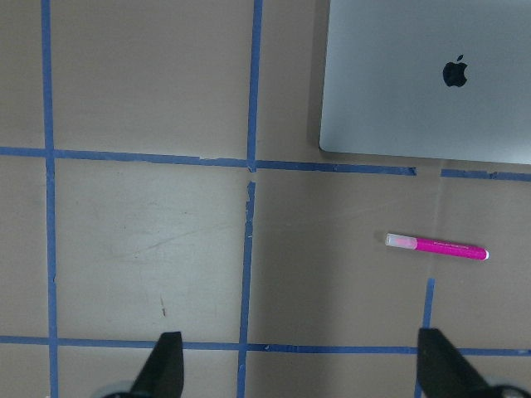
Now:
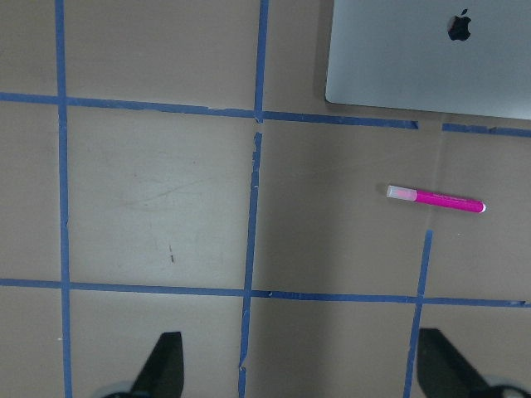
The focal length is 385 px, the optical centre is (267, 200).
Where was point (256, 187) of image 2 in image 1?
[250, 237]
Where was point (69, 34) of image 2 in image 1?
[57, 86]
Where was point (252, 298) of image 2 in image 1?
[248, 352]
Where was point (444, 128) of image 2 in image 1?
[443, 174]
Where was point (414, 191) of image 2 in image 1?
[414, 239]
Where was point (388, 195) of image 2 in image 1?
[387, 243]
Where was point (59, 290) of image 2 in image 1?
[46, 347]
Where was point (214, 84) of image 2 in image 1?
[205, 134]
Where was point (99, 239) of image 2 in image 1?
[87, 293]
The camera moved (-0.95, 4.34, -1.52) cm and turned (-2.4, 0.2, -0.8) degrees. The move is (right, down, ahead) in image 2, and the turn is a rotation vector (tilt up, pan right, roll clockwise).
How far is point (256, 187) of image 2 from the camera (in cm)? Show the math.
Match in image 1: (250, 237)
Lens distortion: small
With the camera's turn undone = (250, 237) rotated by (2.4, -0.2, 0.8) degrees = (248, 221)
Parallax in y = 221 - 187 = 34 px
Pixels from centre = 221 - 200 = 21 px
Depth = (focal length · move down - pixels from centre · move ahead) / parallax = (385 · 4.34 - 21 · (-1.52)) / 34 = (1670.9 - (-31.92)) / 34 = 1702.82 / 34 = 50.1 cm
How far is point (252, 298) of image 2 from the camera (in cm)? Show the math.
Match in image 1: (248, 352)
Lens distortion: small
With the camera's turn undone = (248, 352) rotated by (2.4, -0.2, 0.8) degrees = (245, 333)
Parallax in y = 333 - 298 = 35 px
Pixels from centre = 333 - 200 = 133 px
Depth = (focal length · move down - pixels from centre · move ahead) / parallax = (385 · 4.34 - 133 · (-1.52)) / 35 = (1670.9 - (-202.16)) / 35 = 1873.06 / 35 = 53.5 cm
